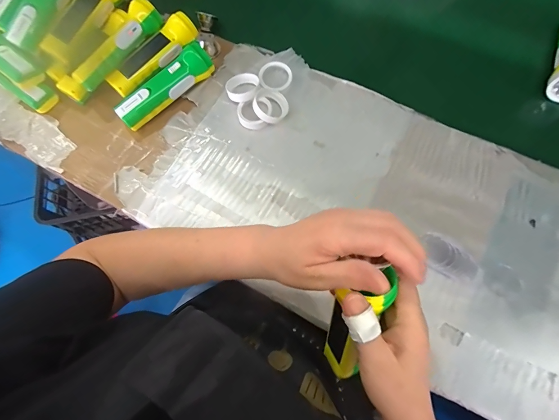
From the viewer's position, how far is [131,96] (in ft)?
1.483

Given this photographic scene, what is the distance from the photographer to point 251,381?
230 millimetres

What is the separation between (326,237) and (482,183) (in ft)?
1.022

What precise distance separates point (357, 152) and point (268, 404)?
34.0 centimetres

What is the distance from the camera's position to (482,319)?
1.187 ft

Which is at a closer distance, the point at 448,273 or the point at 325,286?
the point at 325,286

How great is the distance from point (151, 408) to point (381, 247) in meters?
0.174

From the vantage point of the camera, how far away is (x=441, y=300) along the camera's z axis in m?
0.370

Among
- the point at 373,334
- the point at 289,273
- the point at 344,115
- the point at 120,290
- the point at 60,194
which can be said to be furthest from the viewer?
the point at 60,194

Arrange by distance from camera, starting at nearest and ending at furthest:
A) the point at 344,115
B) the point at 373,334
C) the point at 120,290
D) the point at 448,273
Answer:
the point at 373,334 < the point at 120,290 < the point at 448,273 < the point at 344,115

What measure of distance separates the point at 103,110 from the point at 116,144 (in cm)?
7.3

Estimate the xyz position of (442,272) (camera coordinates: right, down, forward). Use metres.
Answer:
(0.204, 0.078, 0.377)

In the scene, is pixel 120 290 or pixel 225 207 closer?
pixel 120 290

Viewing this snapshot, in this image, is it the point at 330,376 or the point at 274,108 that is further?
the point at 274,108

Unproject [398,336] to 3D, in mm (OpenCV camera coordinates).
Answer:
(96, 102, 242)

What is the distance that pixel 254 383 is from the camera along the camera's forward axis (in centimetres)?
23.1

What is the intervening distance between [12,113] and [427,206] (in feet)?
2.168

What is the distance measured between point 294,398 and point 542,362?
0.984 ft

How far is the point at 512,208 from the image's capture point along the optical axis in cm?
40.4

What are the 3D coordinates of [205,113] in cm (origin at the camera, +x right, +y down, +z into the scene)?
(-11.8, -15.2, 47.6)

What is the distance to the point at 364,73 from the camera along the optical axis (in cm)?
94.5

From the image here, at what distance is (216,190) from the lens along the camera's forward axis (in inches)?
16.94

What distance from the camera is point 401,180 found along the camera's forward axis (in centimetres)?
41.9
